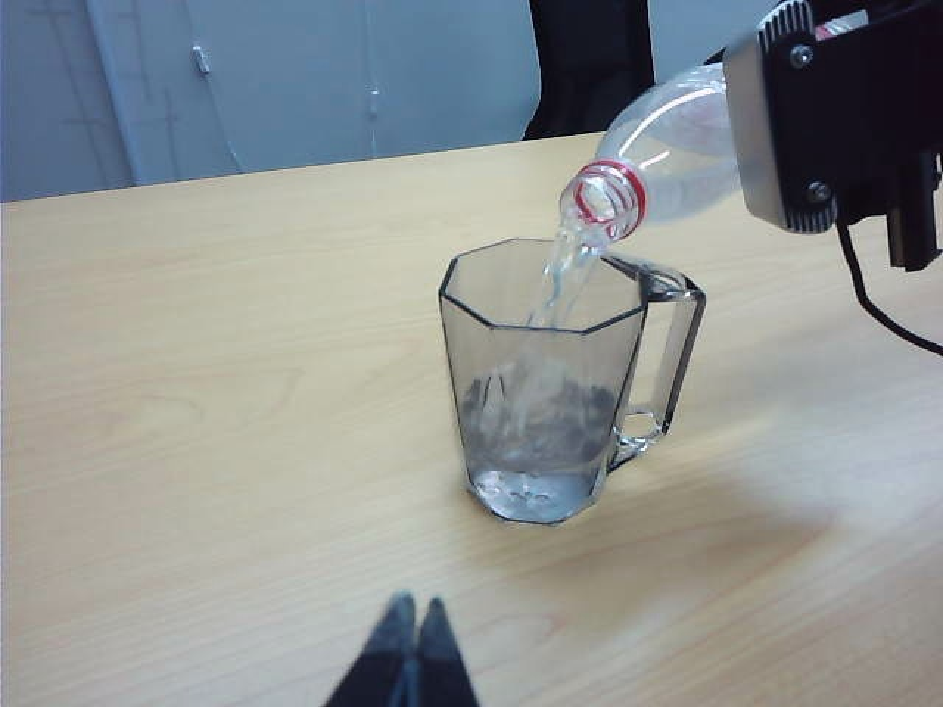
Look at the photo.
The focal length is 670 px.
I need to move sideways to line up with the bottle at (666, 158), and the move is 8.0cm right.
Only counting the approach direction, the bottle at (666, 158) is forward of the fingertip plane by 20.7cm.
